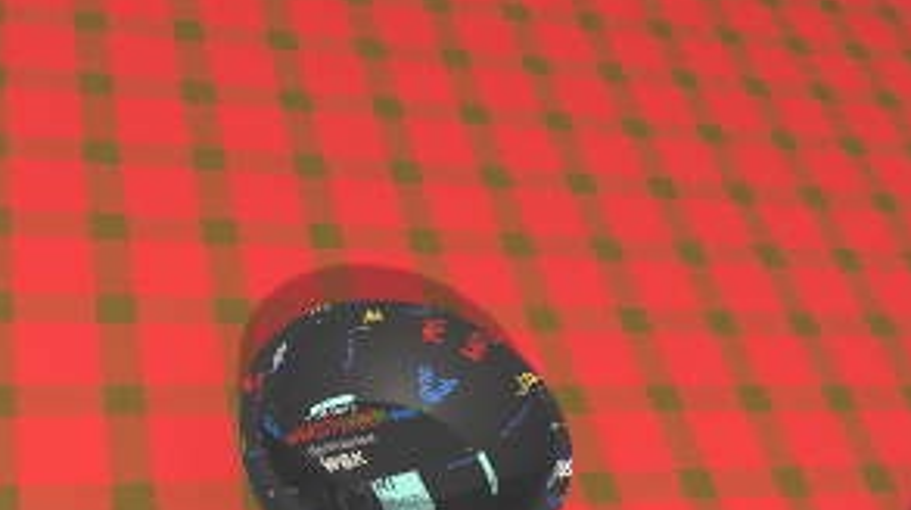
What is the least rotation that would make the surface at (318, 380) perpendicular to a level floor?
27 degrees
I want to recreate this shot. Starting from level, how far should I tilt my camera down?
42 degrees
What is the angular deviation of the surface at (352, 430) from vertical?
90 degrees
